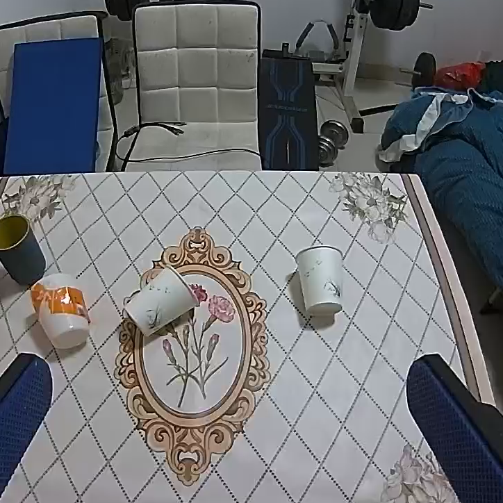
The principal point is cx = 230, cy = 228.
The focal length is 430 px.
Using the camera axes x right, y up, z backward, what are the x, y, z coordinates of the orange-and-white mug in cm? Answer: [-22.5, -10.4, -55.1]
